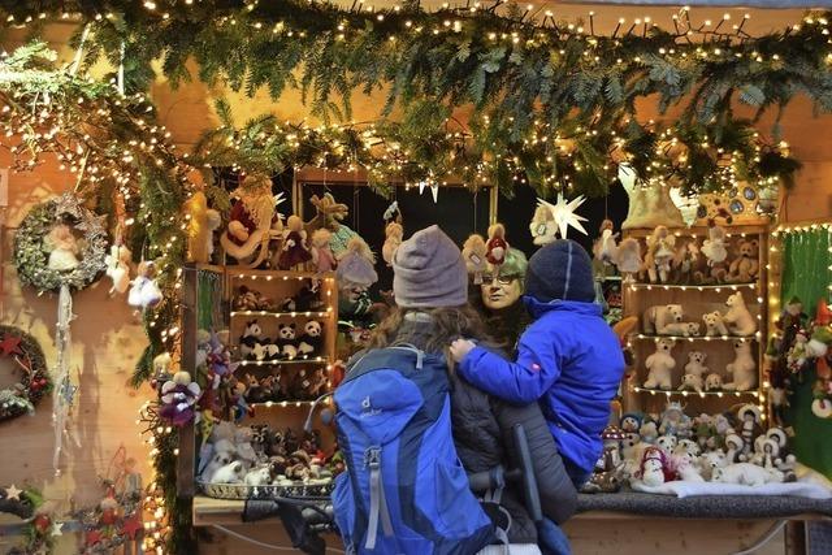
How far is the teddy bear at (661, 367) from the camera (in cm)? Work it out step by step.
Edges: (662, 338), (658, 389)
True size ≈ 29.0 cm
Size in the image = sqrt((662 - 658)^2 + (389 - 338)^2) = 51 px
Focal length ≈ 990 px
Depth = focal length * true size / size in the image = 990 * 29.0 / 51 = 562.9 cm
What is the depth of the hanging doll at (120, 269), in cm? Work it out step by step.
Edges: (117, 243), (117, 293)
True size ≈ 21.9 cm
Size in the image = 293 - 243 = 50 px
Depth = focal length * true size / size in the image = 990 * 21.9 / 50 = 433.6 cm
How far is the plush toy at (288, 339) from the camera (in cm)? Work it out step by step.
Edges: (285, 323), (288, 360)
True size ≈ 19.7 cm
Size in the image = sqrt((288 - 285)^2 + (360 - 323)^2) = 37 px
Depth = focal length * true size / size in the image = 990 * 19.7 / 37 = 527.1 cm
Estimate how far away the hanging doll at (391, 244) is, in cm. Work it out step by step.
Edges: (396, 221), (388, 266)
True size ≈ 23.7 cm
Size in the image = sqrt((396 - 388)^2 + (266 - 221)^2) = 46 px
Depth = focal length * true size / size in the image = 990 * 23.7 / 46 = 510.1 cm
